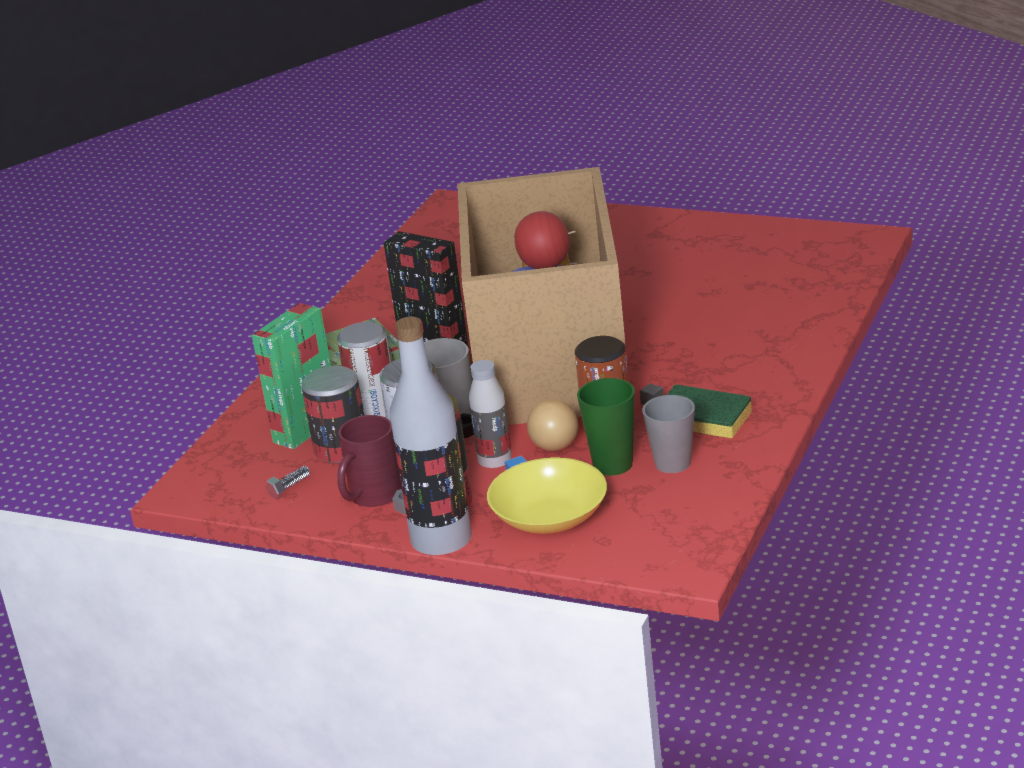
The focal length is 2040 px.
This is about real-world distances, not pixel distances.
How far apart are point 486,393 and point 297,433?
0.295 m

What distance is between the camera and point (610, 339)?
2.635 m

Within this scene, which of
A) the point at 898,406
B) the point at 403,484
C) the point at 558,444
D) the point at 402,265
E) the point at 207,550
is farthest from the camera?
the point at 898,406

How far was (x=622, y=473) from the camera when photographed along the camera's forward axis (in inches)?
101.72

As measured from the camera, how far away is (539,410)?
261.7cm

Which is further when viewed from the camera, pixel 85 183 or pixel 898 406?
pixel 85 183

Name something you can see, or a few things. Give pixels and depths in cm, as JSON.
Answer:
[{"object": "bolt", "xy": [286, 482], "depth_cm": 262.2}, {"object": "mug", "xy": [368, 461], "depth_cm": 254.6}]

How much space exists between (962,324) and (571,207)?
1580 mm

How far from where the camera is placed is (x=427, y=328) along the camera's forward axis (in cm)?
287.6

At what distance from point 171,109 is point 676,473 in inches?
135.41

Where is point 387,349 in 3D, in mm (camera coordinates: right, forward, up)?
(-166, 2729, 46)

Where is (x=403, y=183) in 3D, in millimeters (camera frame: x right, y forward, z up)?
(-271, 5104, 501)

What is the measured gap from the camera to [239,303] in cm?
463.9

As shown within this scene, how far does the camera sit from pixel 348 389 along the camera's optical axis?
8.629 ft

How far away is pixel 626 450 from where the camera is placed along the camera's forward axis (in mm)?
2568

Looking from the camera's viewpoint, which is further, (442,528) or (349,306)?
(349,306)

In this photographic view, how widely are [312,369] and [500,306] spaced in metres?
0.277

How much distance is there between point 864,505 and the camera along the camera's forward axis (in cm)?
368.9
